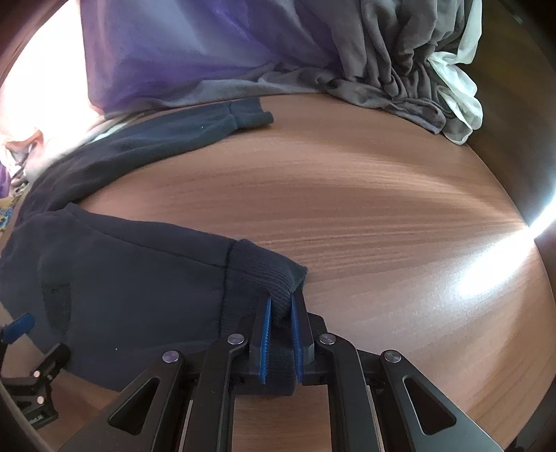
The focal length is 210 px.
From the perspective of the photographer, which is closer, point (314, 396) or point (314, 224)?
point (314, 396)

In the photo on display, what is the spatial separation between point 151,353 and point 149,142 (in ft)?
0.82

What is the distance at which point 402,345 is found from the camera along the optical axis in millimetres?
109

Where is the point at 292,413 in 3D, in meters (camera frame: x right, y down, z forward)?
(0.006, 0.098, 0.089)

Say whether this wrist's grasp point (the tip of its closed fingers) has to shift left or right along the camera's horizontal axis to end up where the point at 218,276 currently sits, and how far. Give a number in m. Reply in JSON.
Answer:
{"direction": "left", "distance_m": 0.038}

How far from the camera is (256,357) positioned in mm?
67

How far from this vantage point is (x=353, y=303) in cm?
12.8

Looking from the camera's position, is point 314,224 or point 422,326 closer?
point 422,326

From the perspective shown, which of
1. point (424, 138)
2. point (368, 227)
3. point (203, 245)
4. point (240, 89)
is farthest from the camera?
point (240, 89)

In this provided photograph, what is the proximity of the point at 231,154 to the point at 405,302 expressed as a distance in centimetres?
21.8

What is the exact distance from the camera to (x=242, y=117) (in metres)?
0.24

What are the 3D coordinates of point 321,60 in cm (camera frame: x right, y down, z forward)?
(7.5, -33.3, 29.4)

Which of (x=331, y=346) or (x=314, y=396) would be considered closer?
(x=331, y=346)

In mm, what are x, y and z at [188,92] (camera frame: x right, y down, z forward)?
(-184, -284, 317)

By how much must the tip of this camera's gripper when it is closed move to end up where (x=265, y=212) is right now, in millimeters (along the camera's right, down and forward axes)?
(-14, -56, 41)

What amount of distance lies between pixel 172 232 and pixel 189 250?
2.2 centimetres

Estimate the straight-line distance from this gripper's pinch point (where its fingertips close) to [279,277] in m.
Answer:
0.02

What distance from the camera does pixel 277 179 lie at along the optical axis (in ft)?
0.63

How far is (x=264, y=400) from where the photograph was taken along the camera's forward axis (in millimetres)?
94

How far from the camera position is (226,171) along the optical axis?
20.2 centimetres

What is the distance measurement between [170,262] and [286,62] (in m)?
0.42

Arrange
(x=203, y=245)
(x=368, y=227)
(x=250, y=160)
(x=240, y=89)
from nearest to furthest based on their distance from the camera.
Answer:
(x=203, y=245) < (x=368, y=227) < (x=250, y=160) < (x=240, y=89)

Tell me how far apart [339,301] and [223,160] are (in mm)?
179

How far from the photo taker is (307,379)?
62 millimetres

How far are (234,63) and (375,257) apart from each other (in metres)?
0.42

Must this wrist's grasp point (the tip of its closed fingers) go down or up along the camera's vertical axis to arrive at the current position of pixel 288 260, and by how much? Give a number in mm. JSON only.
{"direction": "up", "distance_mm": 22}

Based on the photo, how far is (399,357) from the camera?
0.06 m
